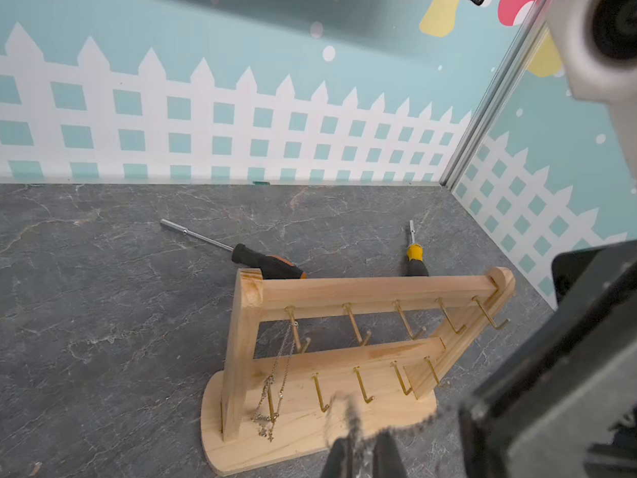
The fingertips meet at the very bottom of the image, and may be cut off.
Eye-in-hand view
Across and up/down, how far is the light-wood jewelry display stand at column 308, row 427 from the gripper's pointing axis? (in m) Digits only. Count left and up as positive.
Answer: +0.052, -0.194
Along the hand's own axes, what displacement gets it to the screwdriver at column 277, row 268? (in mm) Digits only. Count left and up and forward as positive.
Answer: +105, -106, +322
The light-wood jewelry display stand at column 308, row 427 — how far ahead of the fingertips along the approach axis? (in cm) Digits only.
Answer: 17.2
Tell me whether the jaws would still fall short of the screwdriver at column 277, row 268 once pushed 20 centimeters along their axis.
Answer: Yes.
